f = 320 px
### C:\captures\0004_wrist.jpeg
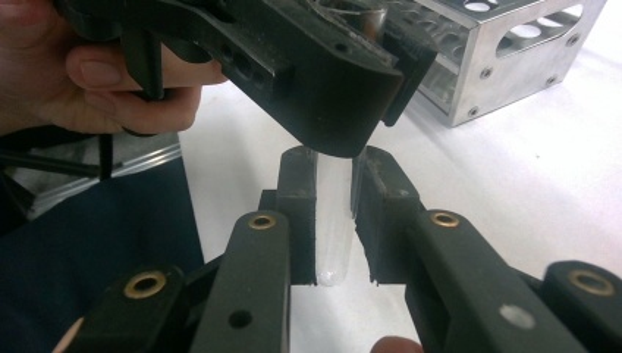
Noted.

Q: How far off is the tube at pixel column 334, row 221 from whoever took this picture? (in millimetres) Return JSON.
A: {"answer_mm": 95}
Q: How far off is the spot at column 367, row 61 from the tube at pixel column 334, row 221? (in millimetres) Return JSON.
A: {"answer_mm": 50}
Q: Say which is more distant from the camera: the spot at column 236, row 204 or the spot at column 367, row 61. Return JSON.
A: {"answer": "spot at column 236, row 204"}
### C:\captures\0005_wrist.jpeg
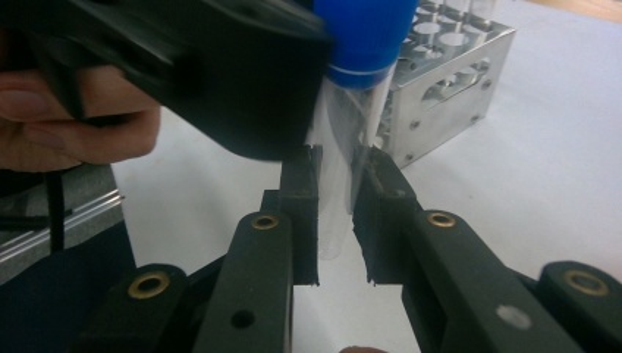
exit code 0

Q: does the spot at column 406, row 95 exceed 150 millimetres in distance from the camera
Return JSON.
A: {"answer": true}
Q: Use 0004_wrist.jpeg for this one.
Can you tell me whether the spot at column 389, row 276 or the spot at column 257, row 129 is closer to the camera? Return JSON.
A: {"answer": "spot at column 389, row 276"}
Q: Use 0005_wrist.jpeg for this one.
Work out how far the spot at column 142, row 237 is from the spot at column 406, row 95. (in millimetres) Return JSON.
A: {"answer_mm": 205}
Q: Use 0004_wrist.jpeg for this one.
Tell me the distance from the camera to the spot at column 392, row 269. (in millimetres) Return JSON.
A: {"answer_mm": 82}
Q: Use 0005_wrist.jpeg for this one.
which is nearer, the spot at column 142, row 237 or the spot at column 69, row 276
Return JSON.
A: {"answer": "spot at column 142, row 237"}
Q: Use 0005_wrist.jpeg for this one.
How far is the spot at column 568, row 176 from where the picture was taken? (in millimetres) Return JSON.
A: {"answer_mm": 214}
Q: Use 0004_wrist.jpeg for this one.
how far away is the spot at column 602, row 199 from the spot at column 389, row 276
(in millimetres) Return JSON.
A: {"answer_mm": 167}
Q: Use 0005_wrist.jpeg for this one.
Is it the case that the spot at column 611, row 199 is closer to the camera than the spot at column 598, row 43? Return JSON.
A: {"answer": true}
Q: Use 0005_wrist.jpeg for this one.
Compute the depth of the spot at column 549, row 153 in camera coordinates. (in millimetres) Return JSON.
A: {"answer_mm": 228}
